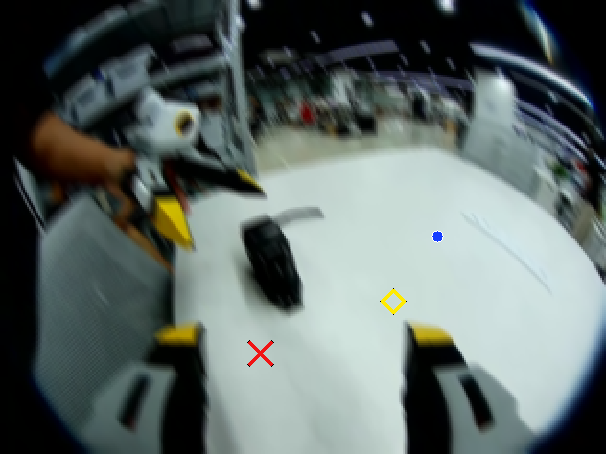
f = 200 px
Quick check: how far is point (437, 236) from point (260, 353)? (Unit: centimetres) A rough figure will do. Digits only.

34

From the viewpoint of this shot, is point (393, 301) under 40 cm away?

yes

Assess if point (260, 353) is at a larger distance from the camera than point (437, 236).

no

